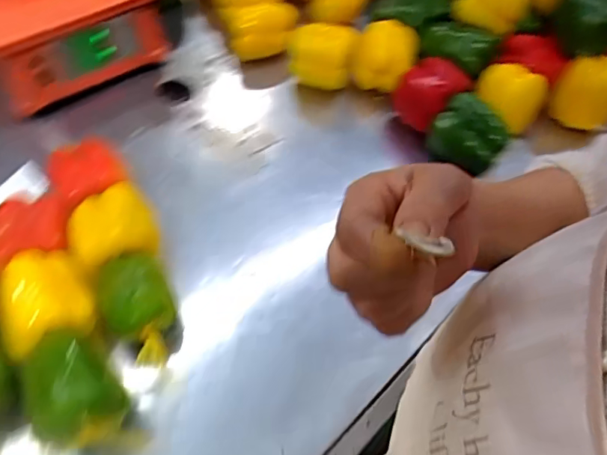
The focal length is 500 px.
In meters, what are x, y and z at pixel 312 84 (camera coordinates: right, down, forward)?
(0.014, -0.226, 0.784)

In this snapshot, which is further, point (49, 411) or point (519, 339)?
point (49, 411)

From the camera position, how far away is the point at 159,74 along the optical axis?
0.798m

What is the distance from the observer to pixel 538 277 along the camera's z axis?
26.9 centimetres

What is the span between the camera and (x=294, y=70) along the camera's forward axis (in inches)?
30.83

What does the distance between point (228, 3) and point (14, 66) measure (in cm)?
35.1

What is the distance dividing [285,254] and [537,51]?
50.9cm

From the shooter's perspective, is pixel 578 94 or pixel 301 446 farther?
pixel 578 94

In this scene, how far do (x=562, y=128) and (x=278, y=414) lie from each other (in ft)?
1.973

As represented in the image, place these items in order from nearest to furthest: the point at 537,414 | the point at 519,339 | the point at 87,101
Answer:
the point at 537,414 → the point at 519,339 → the point at 87,101

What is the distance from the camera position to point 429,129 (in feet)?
2.343

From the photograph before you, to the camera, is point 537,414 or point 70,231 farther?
point 70,231

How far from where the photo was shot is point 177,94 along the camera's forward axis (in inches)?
30.36

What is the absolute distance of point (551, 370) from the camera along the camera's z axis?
0.226 meters

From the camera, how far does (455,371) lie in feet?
0.927

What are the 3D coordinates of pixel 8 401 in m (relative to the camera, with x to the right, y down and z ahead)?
(-0.281, 0.166, 0.474)

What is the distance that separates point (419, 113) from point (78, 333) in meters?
0.522

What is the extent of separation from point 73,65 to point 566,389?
2.420 feet

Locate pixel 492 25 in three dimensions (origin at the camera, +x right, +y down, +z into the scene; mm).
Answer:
(289, -308, 757)

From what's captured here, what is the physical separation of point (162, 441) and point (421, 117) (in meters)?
0.533

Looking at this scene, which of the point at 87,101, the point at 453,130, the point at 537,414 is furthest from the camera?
the point at 87,101

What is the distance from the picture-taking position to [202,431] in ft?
1.675

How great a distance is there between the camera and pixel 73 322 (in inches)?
19.49
